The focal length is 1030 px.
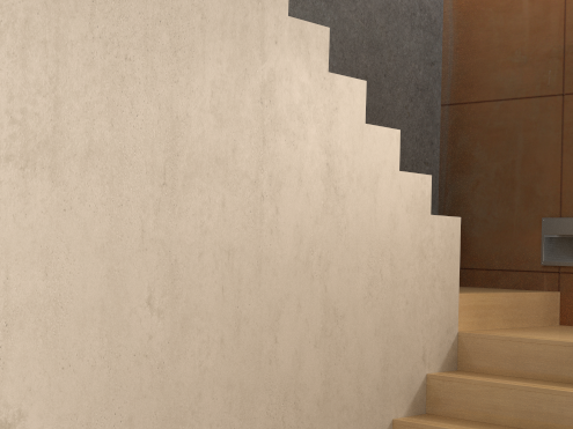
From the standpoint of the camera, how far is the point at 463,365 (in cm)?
481

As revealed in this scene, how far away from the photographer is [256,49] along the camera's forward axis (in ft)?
12.6

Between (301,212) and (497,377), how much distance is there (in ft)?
4.21

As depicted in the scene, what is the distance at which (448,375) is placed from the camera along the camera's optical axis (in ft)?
15.1

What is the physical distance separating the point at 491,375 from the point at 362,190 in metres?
1.10

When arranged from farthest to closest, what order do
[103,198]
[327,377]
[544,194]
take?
[544,194] > [327,377] > [103,198]

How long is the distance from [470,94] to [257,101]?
2.51 metres

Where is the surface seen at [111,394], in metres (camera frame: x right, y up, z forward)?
(-0.57, -0.59, 3.32)

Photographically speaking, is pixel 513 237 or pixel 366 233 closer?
pixel 366 233

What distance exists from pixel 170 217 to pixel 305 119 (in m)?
0.80

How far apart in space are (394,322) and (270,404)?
32.6 inches

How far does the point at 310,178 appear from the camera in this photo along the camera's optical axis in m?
4.06

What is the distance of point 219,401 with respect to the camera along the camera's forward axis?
12.1 feet

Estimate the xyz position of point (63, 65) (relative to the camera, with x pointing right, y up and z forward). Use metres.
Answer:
(-0.70, 0.46, 3.19)

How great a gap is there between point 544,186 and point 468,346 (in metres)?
1.30

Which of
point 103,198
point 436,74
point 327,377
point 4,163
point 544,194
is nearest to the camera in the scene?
point 4,163

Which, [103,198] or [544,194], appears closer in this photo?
[103,198]

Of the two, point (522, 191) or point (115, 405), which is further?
point (522, 191)

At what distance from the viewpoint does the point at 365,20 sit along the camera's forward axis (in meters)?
5.62

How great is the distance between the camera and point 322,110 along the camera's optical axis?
4109 mm

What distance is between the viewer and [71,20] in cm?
321

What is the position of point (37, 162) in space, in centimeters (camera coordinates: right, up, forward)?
(-76, 16, 312)

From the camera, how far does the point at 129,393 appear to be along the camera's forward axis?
3.38 metres
